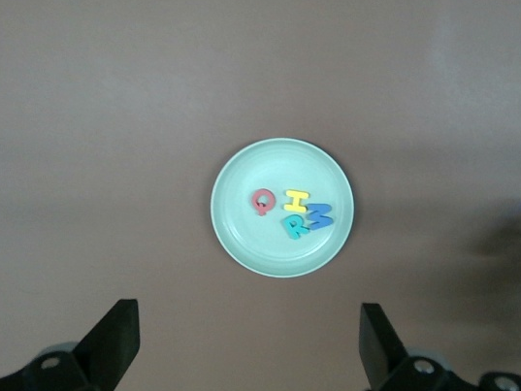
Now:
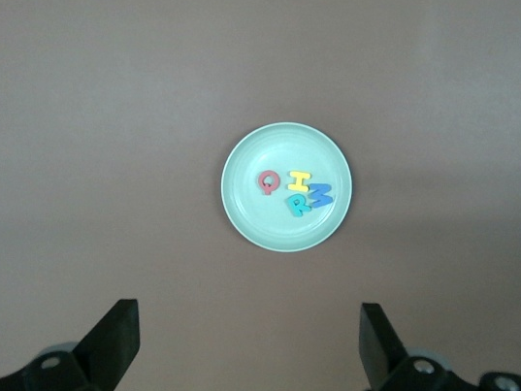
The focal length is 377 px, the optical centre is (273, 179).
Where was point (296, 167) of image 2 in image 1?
[293, 186]
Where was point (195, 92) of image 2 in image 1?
[182, 104]
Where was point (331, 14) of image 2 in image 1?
[332, 16]
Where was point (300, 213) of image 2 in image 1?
[297, 235]
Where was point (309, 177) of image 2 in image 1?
[308, 196]
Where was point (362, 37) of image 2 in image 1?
[366, 42]
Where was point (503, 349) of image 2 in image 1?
hidden
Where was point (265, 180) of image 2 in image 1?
[259, 200]
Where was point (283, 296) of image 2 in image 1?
[279, 321]
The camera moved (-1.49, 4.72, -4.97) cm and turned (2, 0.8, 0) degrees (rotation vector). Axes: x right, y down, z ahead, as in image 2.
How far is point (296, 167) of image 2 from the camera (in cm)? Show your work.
In image 1: (293, 186)
Lens distortion: small
With the camera's turn undone = (293, 186) rotated by (-2, -0.8, 0) degrees = (288, 199)
Parallax in y = 199 - 167 = 32 px
Pixels from centre = 199 - 179 = 20 px
Depth = (focal length × move down - pixels from centre × move ahead) / parallax = (377 × 4.72 - 20 × (-4.97)) / 32 = (1779.44 - (-99.4)) / 32 = 1878.84 / 32 = 58.7 cm
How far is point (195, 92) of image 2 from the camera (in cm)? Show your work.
In image 1: (182, 104)
Lens distortion: small
With the camera's turn undone = (182, 104) rotated by (-2, -0.8, 0) degrees = (177, 117)
Parallax in y = 117 - 92 = 25 px
Pixels from centre = 117 - 179 = -62 px
Depth = (focal length × move down - pixels from centre × move ahead) / parallax = (377 × 4.72 - (-62) × (-4.97)) / 25 = (1779.44 - 308.14) / 25 = 1471.3 / 25 = 58.9 cm
